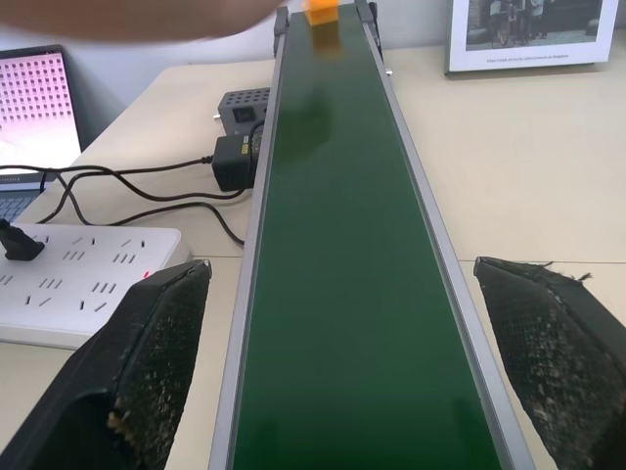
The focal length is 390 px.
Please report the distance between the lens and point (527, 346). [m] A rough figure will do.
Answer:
0.08
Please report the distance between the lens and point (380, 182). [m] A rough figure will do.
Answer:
0.21
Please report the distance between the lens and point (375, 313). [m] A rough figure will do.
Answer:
0.15
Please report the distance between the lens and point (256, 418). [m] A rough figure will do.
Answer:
0.13
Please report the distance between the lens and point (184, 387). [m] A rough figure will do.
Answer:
0.08
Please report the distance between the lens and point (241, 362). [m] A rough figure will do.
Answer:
0.14
